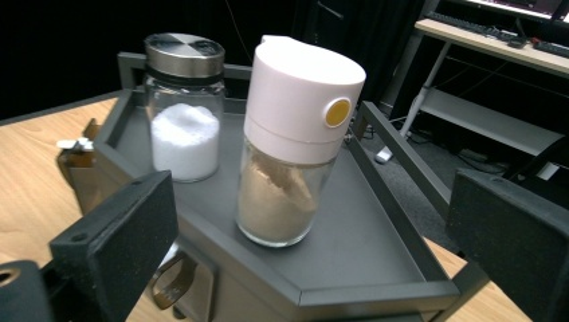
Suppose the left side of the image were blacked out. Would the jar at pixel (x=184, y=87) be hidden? yes
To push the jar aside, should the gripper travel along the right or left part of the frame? left
